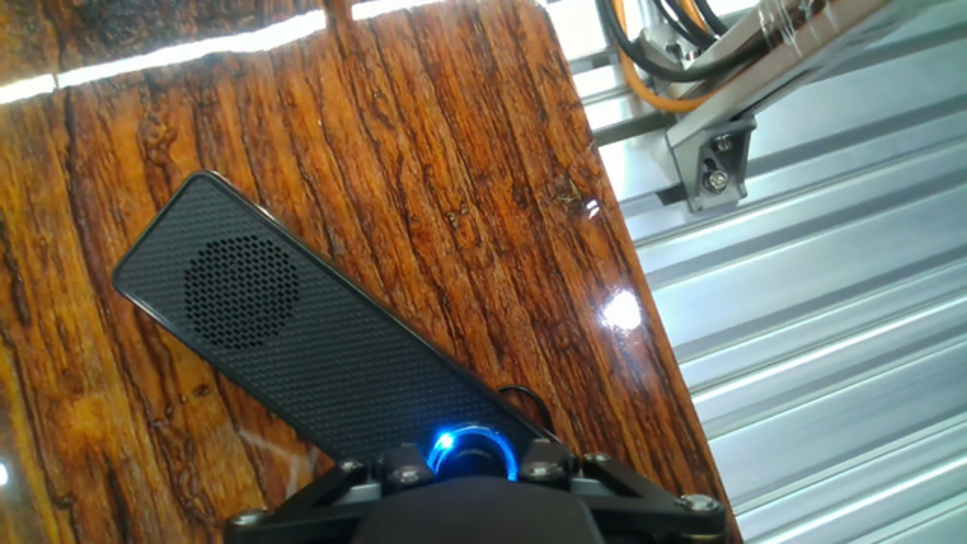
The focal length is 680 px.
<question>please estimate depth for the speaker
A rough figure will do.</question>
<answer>~265mm</answer>
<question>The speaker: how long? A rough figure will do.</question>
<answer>~137mm</answer>
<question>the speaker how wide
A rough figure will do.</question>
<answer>~57mm</answer>
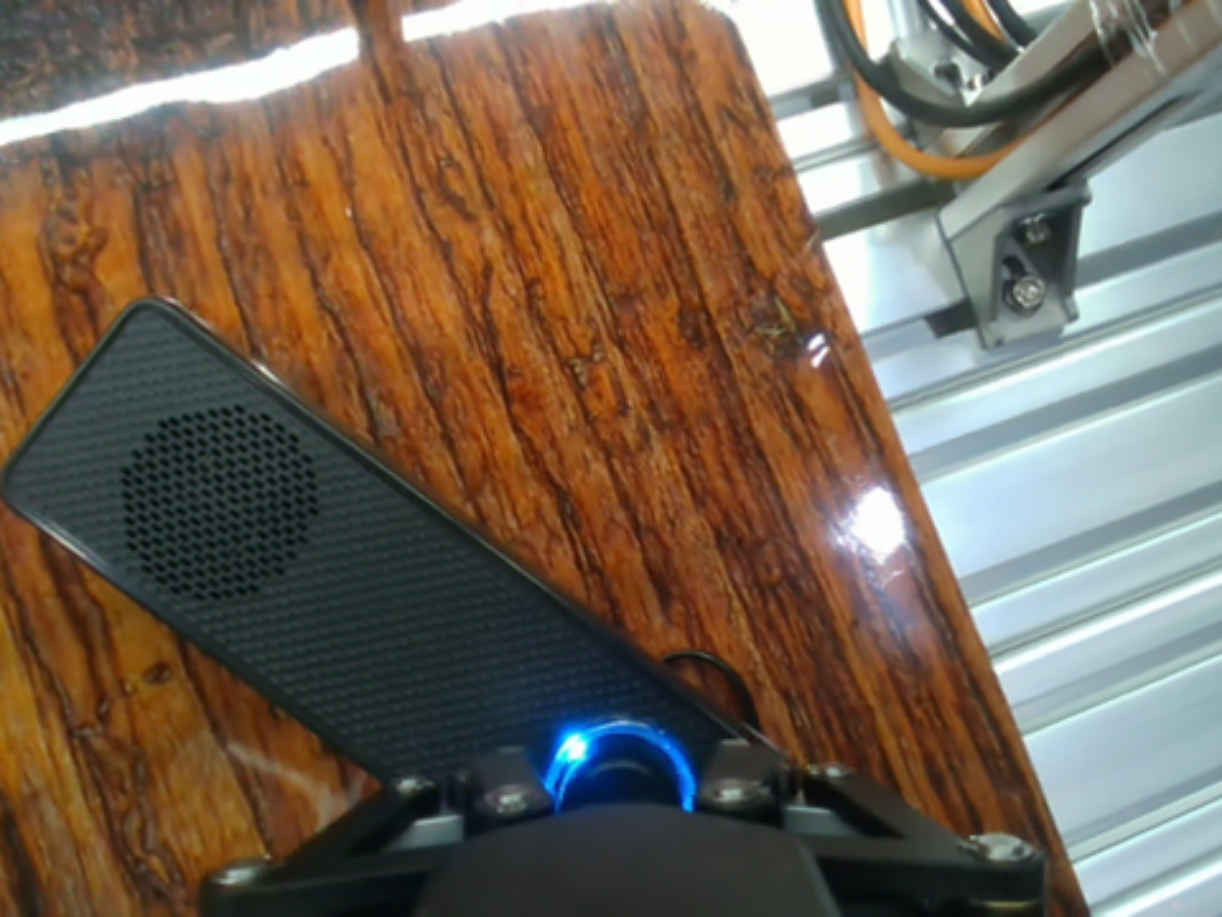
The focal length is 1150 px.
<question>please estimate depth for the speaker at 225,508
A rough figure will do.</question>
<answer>~262mm</answer>
